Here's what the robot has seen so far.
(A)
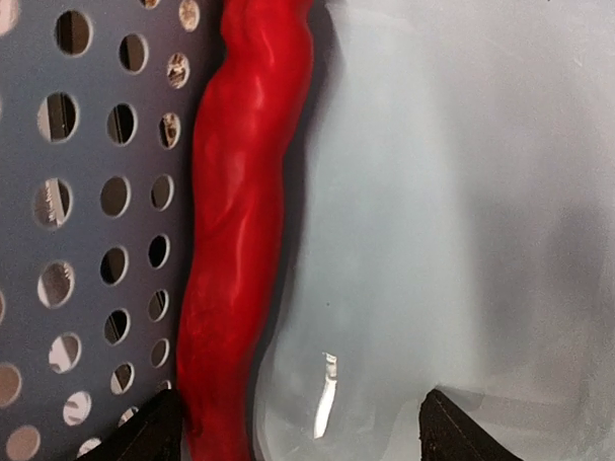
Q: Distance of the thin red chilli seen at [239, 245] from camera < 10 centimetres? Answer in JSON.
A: {"answer": true}
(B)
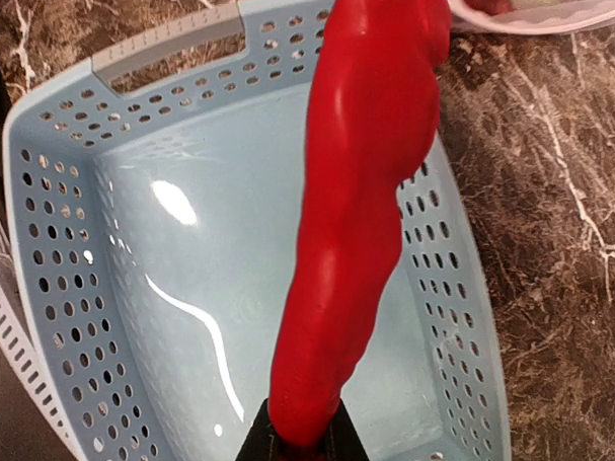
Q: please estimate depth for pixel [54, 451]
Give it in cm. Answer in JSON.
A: {"answer_cm": 19.6}
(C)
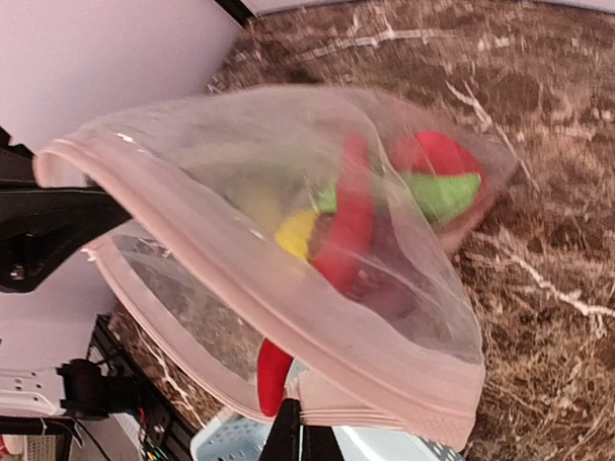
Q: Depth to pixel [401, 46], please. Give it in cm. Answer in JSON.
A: {"answer_cm": 41.7}
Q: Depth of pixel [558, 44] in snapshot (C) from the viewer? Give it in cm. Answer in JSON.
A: {"answer_cm": 30.1}
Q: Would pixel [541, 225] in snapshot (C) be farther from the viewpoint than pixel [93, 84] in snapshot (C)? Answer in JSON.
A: {"answer": false}
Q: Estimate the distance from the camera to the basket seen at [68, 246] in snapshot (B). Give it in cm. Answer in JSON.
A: {"answer_cm": 17.1}
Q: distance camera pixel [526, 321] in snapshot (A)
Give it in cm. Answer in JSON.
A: {"answer_cm": 8.2}
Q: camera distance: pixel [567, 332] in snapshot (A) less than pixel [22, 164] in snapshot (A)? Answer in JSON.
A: {"answer": false}
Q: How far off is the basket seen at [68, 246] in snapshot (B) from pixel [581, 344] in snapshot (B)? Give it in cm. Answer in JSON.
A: {"answer_cm": 38.4}
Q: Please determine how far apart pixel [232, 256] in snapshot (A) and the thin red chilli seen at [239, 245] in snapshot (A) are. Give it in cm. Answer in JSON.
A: {"answer_cm": 0.3}
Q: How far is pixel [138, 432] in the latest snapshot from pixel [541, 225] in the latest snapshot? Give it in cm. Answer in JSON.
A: {"answer_cm": 62.2}
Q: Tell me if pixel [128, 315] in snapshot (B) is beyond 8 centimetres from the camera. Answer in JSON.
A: {"answer": true}
